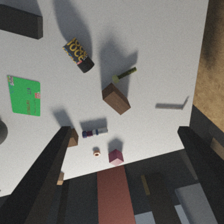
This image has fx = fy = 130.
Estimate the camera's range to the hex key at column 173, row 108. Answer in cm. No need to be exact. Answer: 32cm
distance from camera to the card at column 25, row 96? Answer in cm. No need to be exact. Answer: 26cm
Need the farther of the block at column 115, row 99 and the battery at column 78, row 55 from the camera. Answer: the block
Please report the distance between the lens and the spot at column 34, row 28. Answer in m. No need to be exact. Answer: 0.18m
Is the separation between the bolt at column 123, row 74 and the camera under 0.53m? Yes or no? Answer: yes
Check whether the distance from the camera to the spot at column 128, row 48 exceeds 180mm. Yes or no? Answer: yes
